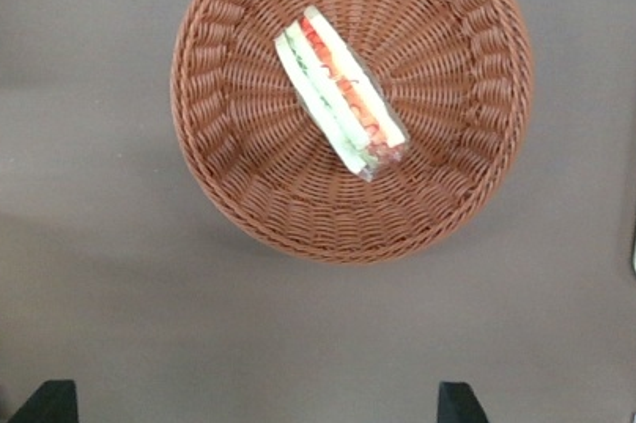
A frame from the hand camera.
1. How far do the arm's fingertips sit from the sandwich at (340,91)?
It measures 0.321 m.
2. Could you tell me how far to the left or right the reddish-brown wicker basket at (224,156) is from the fingers?
Close to 0.060 m left.
3. In the end effector frame, what up/down move lines me up with the reddish-brown wicker basket at (224,156)?
Move 0.023 m up.
